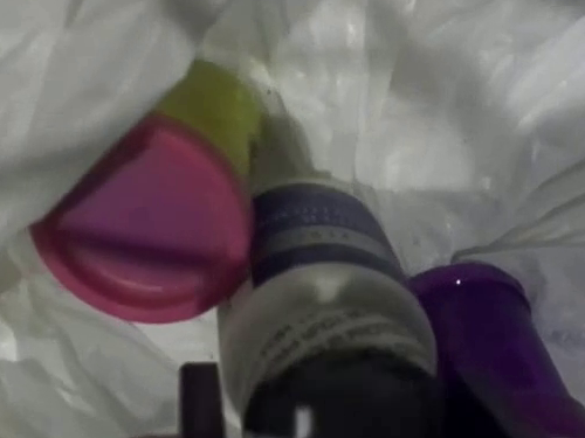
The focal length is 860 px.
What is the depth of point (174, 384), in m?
0.26
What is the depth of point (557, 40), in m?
0.20
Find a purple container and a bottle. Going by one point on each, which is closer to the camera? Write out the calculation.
Purple container: pixel (469, 293), depth ≈ 23.3 cm
Bottle: pixel (323, 326), depth ≈ 17.4 cm
Depths: 17.4 < 23.3
Closer to the camera: bottle
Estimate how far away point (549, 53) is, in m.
0.20
